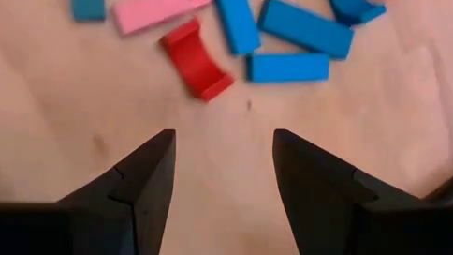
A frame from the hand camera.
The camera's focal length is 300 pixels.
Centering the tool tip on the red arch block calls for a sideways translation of 1.0 cm to the left.
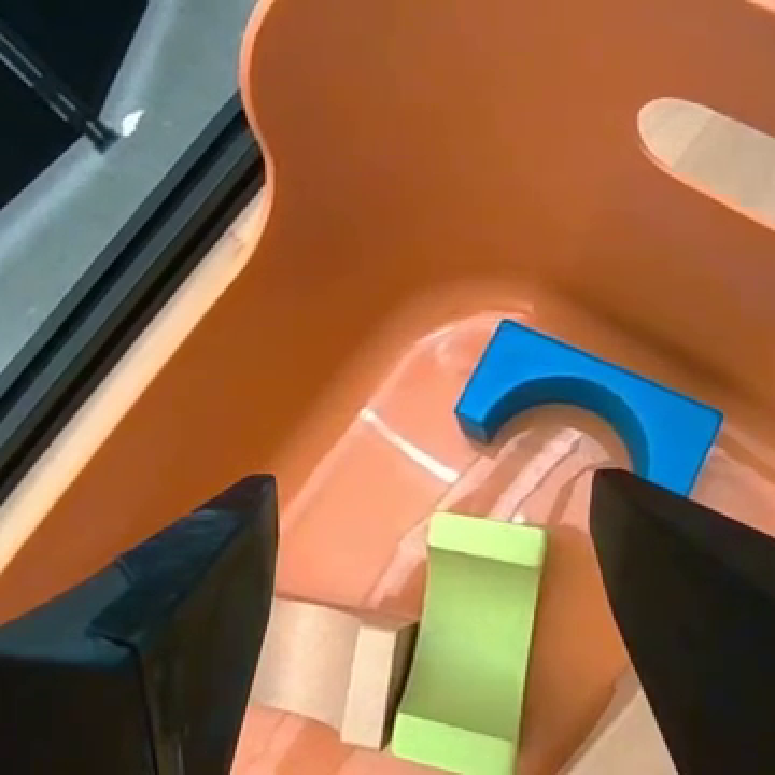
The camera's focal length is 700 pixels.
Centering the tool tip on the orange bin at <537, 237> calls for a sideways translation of 3.4 cm to the right.
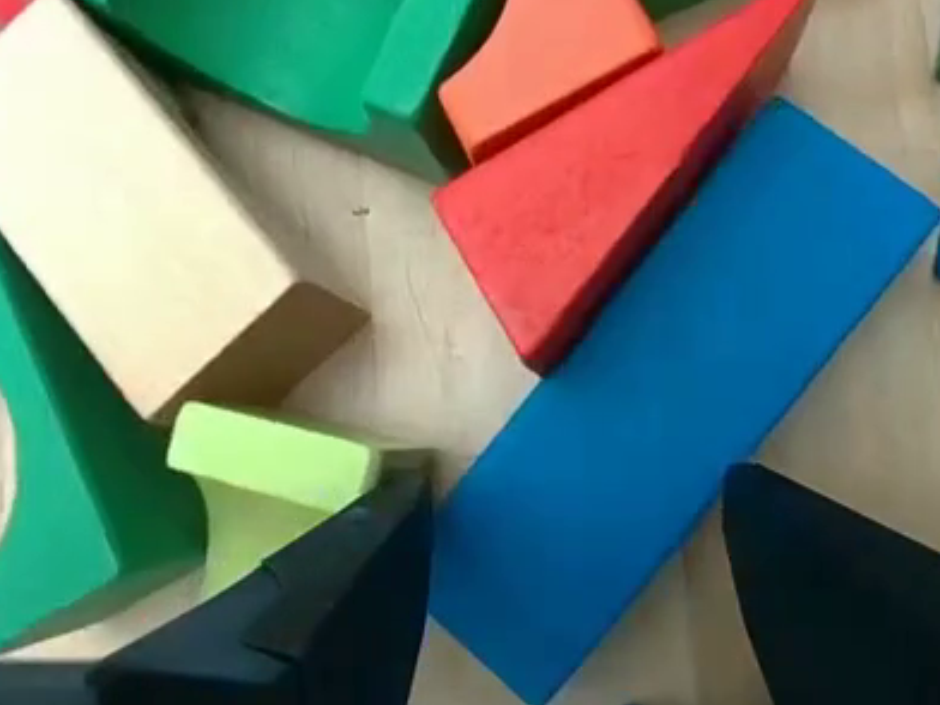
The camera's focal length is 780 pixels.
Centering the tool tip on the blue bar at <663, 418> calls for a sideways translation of 1.1 cm to the right.
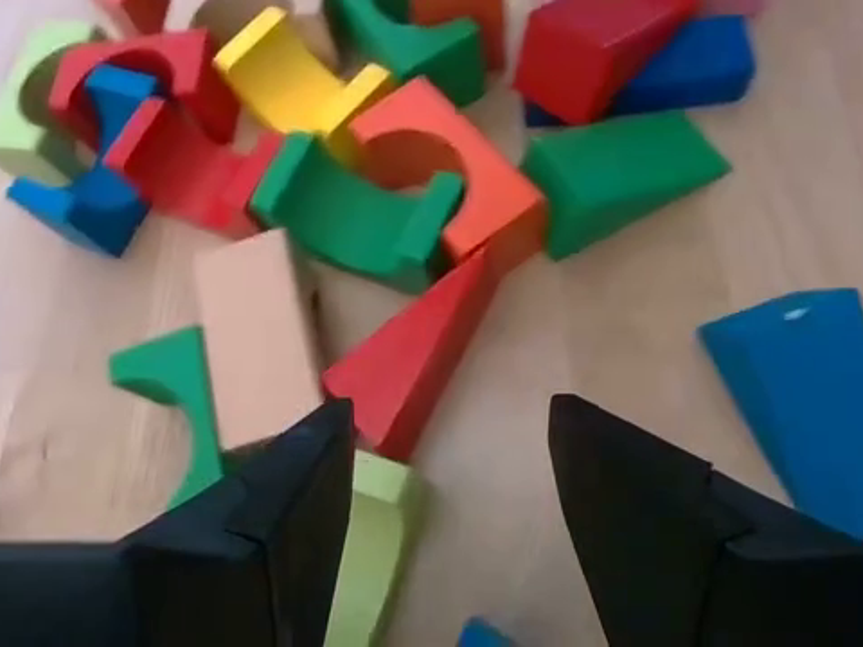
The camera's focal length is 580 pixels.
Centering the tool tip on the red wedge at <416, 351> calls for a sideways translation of 0.7 cm to the left.
